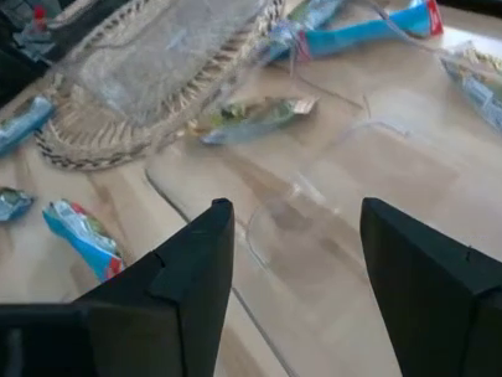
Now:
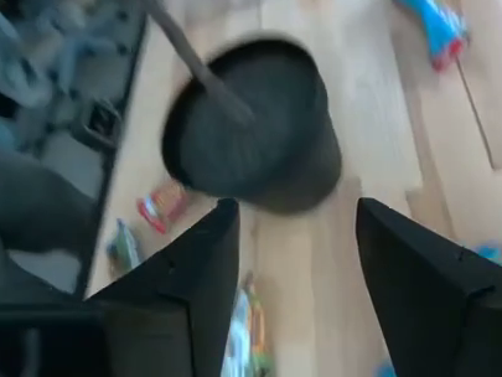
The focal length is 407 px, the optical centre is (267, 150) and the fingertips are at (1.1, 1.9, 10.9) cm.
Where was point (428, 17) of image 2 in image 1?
[82, 249]
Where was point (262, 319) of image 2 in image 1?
out of view
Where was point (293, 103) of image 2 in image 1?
out of view
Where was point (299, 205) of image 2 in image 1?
out of view
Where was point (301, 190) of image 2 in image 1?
out of view
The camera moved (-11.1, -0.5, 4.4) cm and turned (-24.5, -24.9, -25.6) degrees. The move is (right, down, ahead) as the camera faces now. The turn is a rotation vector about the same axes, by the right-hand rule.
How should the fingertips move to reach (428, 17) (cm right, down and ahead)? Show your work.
Same point in image 1: (82, 249)
Lens distortion: small
Corrected for the turn = (82, 249) rotated by (24.5, 24.9, 25.6) degrees = (281, 29)
Parallax in x = 281 - 428 = -147 px
Pixels from centre = 281 - 267 = 14 px
Depth = (focal length * move right - pixels from centre * move ahead) / parallax = (407 * (-11.1) - 14 * 4.4) / (-147) = (-4517.7 - 61.6) / (-147) = -4579.3 / (-147) = 31.2 cm
Right of the camera = (x - centre x) * depth / focal length = (428 - 267) * 31.2 / 407 = 12.3 cm
Down from the camera = (y - centre y) * depth / focal length = (17 - 150) * 31.2 / 407 = -10.2 cm
From the fingertips = (right, down, depth) - fingertips = (12.3, -10.2, 31.2) - (1.1, 1.9, 10.9) = (11.2, -12.1, 20.3) cm
Between the fingers? no
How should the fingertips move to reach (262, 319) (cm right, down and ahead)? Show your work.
Same point in image 1: out of view, so can't triangulate
Depth ~ 27.6 cm
Right of the camera = (x - centre x) * depth / focal length = (262 - 267) * 27.6 / 407 = -0.3 cm
Down from the camera = (y - centre y) * depth / focal length = (319 - 150) * 27.6 / 407 = 11.5 cm
From the fingertips = (right, down, depth) - fingertips = (-0.3, 11.5, 27.6) - (1.1, 1.9, 10.9) = (-1.4, 9.6, 16.7) cm
Between the fingers? no
